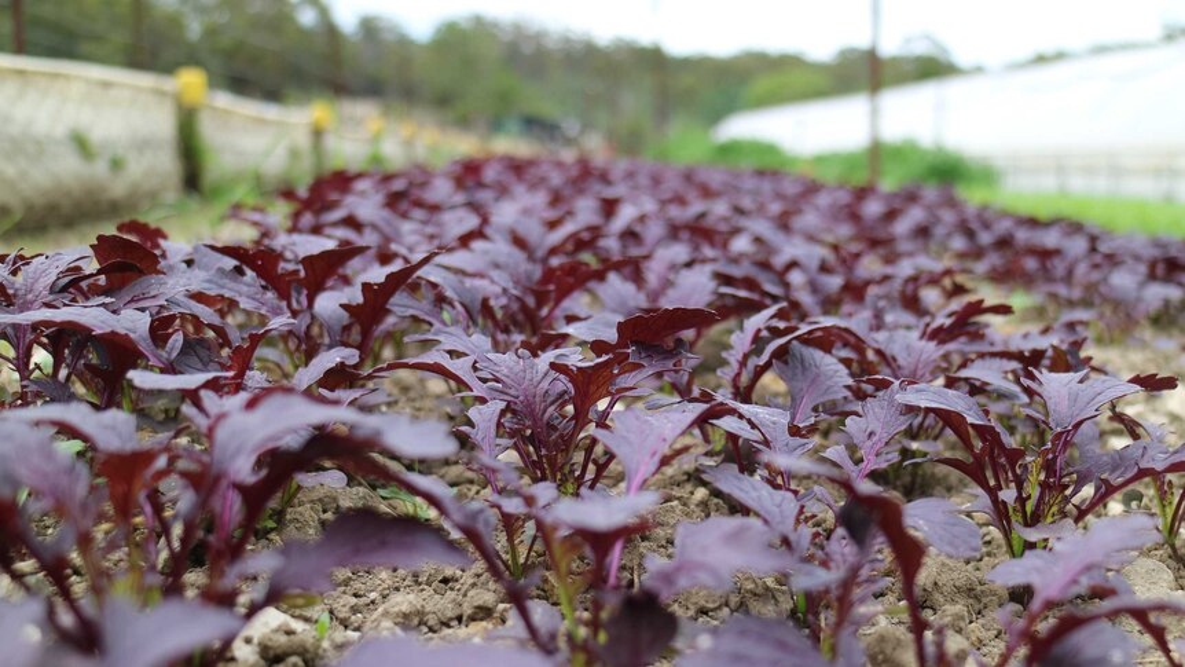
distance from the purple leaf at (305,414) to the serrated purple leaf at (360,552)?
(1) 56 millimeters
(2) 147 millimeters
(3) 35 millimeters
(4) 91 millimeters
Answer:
(1)
